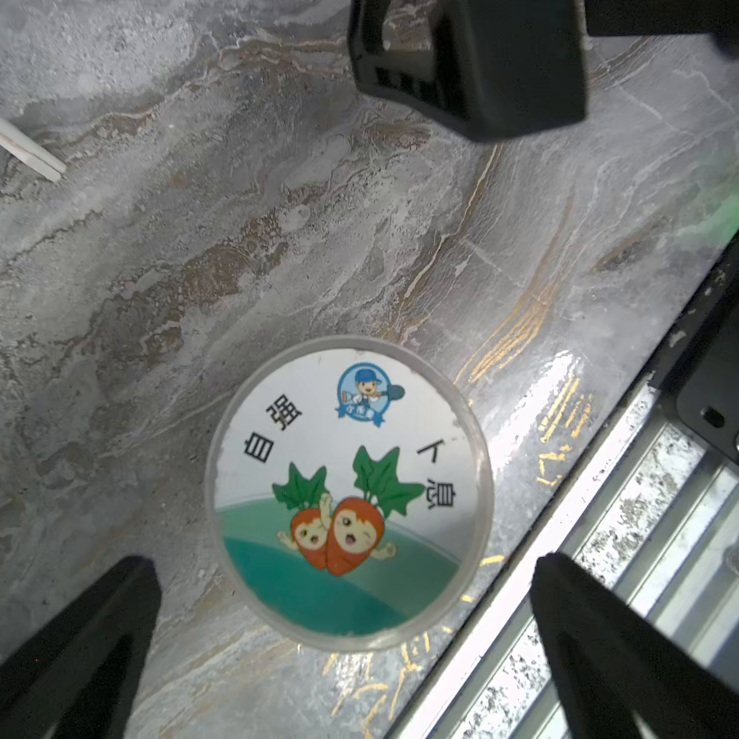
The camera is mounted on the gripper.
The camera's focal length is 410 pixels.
Checking: how far is the seed container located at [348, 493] from my camera right now? (Unit: millimeters) Reply in plain English. Answer: Approximately 117 mm.
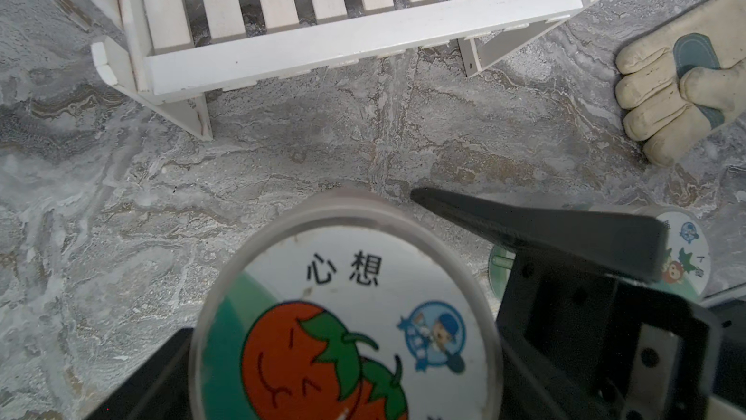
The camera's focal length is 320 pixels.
Checking: how far is the seed container located at [346, 333] from my camera right now? (Unit: millimeters) Reply in plain English. Answer: Approximately 81 mm.
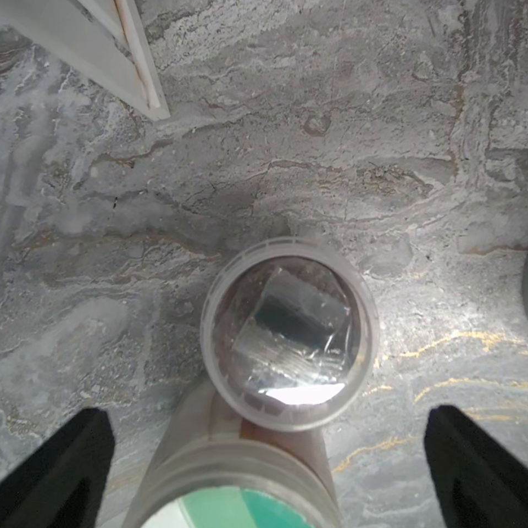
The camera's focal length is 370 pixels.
Checking: how far is the seed container located at [289, 334] from my camera right now? (Unit: millimeters) Reply in plain English. Answer: Approximately 145 mm.
